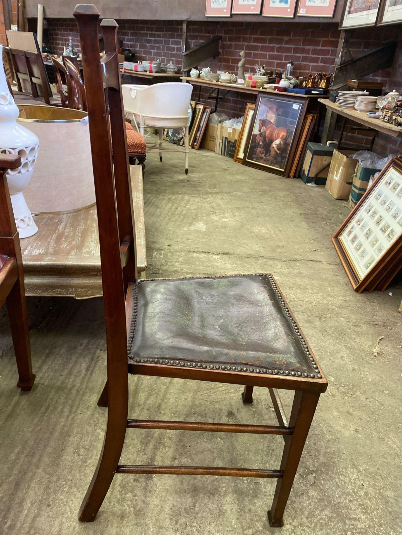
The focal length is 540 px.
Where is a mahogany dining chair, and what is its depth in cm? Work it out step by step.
Pixel: (182, 314)
Opposite edges: (74, 15), (273, 524)
Size in the image = sqrt((273 - 74)^2 + (524 - 15)^2) = 547 px
True size ≈ 122.2 cm
Depth = focal length * true size / size in the image = 540 * 122.2 / 547 = 120.6 cm
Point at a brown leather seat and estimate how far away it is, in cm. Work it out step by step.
Pixel: (217, 326)
Opposite edges: (127, 308), (304, 340)
Size in the image = sqrt((304 - 127)^2 + (340 - 308)^2) = 180 px
True size ≈ 41.4 cm
Depth = focal length * true size / size in the image = 540 * 41.4 / 180 = 124.2 cm
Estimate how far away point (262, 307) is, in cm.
134.4
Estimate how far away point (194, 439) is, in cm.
154.9
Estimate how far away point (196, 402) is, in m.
1.680
